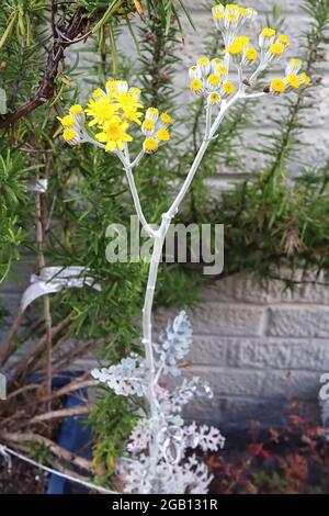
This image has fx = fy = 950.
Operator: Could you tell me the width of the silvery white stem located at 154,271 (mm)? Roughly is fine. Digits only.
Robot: 5
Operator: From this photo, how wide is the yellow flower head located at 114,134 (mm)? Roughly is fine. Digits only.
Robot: 19
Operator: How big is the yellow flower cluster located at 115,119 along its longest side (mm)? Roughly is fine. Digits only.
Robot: 69
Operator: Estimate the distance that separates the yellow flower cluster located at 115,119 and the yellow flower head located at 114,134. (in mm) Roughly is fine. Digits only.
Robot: 9
